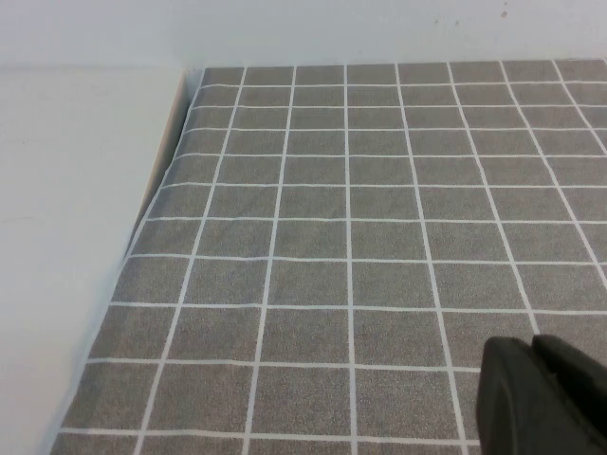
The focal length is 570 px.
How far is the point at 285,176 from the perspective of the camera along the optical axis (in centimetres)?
42.9

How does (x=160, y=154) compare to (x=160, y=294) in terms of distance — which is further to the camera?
(x=160, y=154)

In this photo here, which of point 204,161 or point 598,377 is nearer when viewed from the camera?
point 598,377

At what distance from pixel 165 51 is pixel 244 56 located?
7.6cm

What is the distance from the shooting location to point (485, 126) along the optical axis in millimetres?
479

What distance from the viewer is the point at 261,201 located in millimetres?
407

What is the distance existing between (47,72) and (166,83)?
0.407ft

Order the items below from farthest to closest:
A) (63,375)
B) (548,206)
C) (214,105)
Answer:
1. (214,105)
2. (548,206)
3. (63,375)

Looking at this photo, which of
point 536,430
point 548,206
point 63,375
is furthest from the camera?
point 548,206

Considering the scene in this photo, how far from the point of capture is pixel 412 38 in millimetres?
544

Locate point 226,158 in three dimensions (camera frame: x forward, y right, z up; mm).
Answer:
(448, -58, 60)

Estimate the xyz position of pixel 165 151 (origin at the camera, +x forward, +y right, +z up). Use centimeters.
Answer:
(47.1, -11.0, 6.9)

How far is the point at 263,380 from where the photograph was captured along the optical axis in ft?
0.972

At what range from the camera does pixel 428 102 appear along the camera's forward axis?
510 mm

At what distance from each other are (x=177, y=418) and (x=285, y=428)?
0.175 feet

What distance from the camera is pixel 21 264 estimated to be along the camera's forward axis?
36.4 cm

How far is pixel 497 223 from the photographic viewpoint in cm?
38.6

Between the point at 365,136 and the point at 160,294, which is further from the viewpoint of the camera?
the point at 365,136

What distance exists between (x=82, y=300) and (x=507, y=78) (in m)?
0.420

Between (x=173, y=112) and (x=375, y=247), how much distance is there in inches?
9.66

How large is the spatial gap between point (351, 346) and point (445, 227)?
12.0 cm

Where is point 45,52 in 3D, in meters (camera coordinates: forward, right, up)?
(0.562, -0.247, 0.178)

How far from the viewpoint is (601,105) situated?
0.500m
